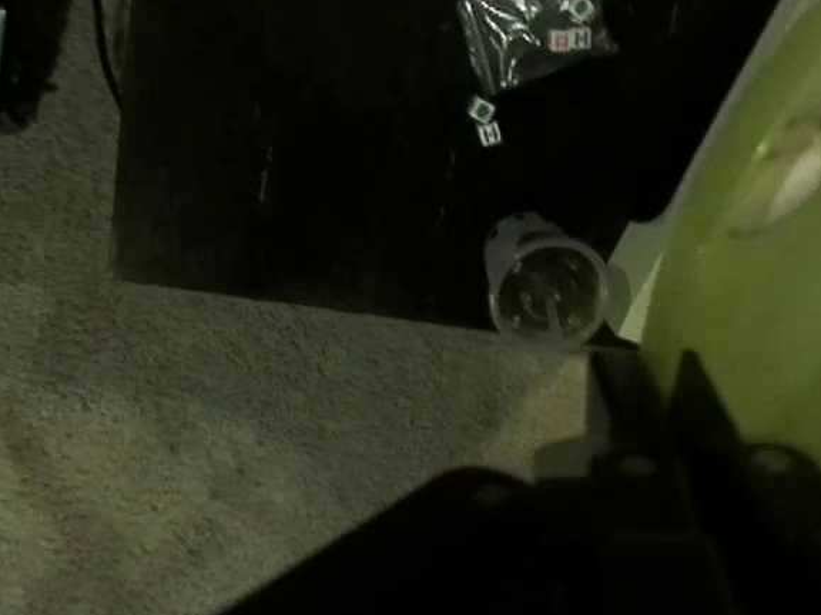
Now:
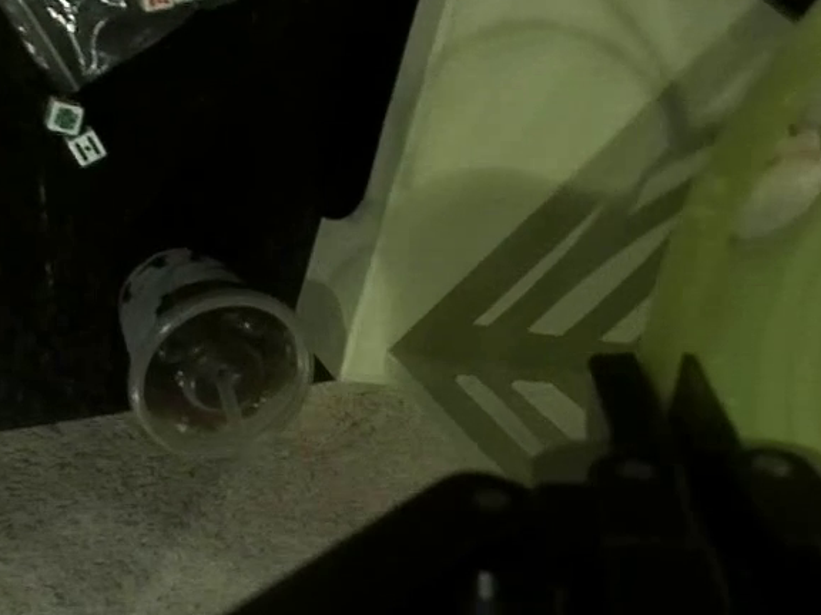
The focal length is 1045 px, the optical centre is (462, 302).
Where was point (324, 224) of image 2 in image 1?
[631, 225]
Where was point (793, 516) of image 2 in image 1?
on the gripper
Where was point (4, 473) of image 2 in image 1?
[330, 386]
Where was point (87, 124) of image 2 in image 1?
[494, 118]
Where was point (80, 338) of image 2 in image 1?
[447, 263]
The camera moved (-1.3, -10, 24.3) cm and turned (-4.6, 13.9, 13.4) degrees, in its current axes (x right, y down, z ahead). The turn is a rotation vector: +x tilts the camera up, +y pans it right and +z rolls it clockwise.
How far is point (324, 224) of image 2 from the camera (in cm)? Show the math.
Same point in image 1: (631, 225)
Lens distortion: small
Corrected for the turn = (631, 225) rotated by (4.6, -13.9, -13.4) degrees = (346, 134)
Disparity in y = 134 - 224 = -90 px
Pixels from centre = 134 - 302 = -168 px
Depth = (focal length * move down - pixels from centre * move ahead) / disparity = (1045 * (-10) - (-168) * 24.3) / (-90) = (-10450 - (-4082.4)) / (-90) = -6367.6 / (-90) = 70.8 cm
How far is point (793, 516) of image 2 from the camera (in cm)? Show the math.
Same point in image 1: it moves with the camera, so can't triangulate
Depth by eye: about 11.7 cm
